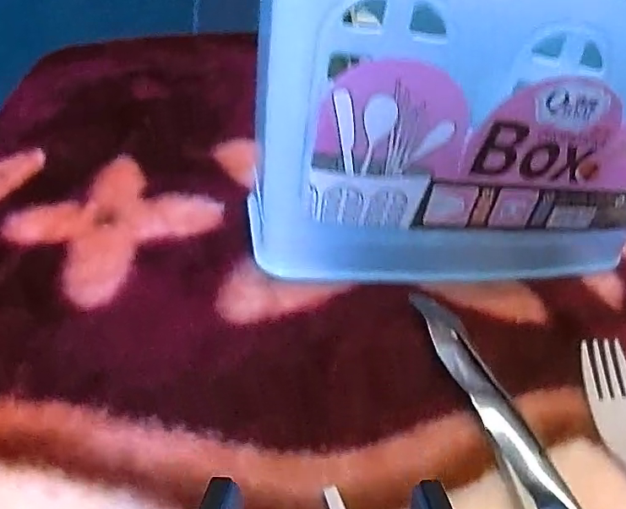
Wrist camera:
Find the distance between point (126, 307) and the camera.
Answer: About 0.19 m from the camera.
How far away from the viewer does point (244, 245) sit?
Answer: Point (244, 245) sits about 0.22 m away.
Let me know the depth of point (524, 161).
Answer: 0.18 m from the camera.
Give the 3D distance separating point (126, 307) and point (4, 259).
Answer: My estimate is 0.07 m.
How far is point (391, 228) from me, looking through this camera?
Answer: 0.20 m, roughly.
